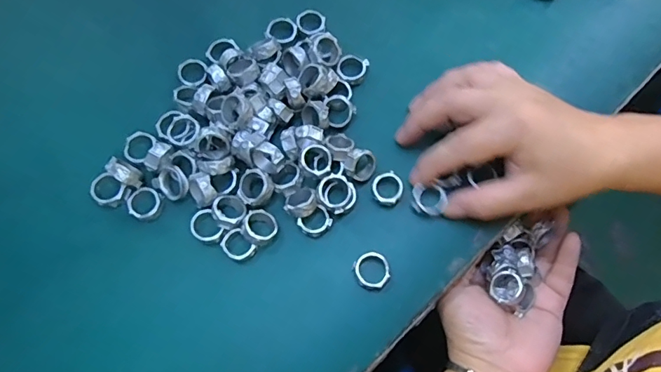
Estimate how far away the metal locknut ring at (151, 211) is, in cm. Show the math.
Edges: (126, 203), (162, 203)
True span ≈ 2.4 cm
Span in pixels = 162 - 126 = 36 px
Focal length ≈ 450 px
Depth = focal length * true span / span in pixels = 450 * 2.4 / 36 = 30.0 cm
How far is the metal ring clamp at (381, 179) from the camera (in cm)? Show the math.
Edges: (391, 170), (391, 206)
True span ≈ 2.4 cm
Span in pixels = 206 - 170 = 36 px
Depth = focal length * true span / span in pixels = 450 * 2.4 / 36 = 30.0 cm
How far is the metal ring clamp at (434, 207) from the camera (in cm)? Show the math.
Edges: (412, 200), (447, 200)
True span ≈ 2.3 cm
Span in pixels = 447 - 412 = 35 px
Depth = focal length * true span / span in pixels = 450 * 2.3 / 35 = 29.6 cm
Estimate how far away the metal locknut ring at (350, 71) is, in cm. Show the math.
Edges: (338, 61), (365, 76)
True span ≈ 2.3 cm
Span in pixels = sqrt((365 - 338)^2 + (76 - 61)^2) = 31 px
Depth = focal length * true span / span in pixels = 450 * 2.3 / 31 = 33.4 cm
